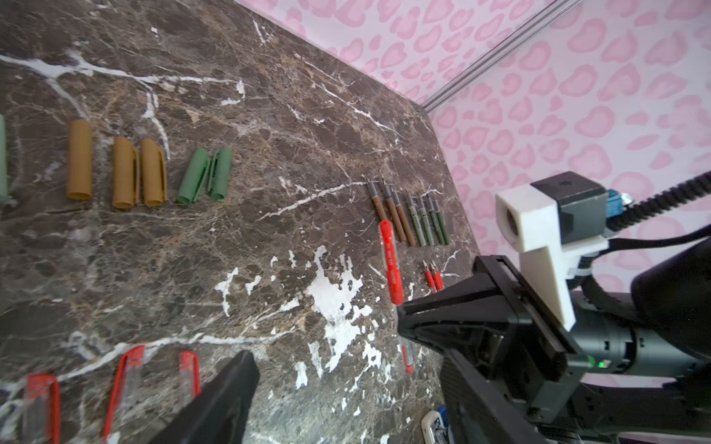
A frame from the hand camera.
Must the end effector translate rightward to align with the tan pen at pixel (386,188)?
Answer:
yes
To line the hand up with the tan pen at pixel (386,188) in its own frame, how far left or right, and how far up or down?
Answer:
right 8 cm, down 8 cm
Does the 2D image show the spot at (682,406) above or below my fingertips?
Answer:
below
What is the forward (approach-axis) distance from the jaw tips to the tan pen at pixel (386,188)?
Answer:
~40 cm
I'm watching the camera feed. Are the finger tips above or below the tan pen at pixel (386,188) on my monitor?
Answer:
below
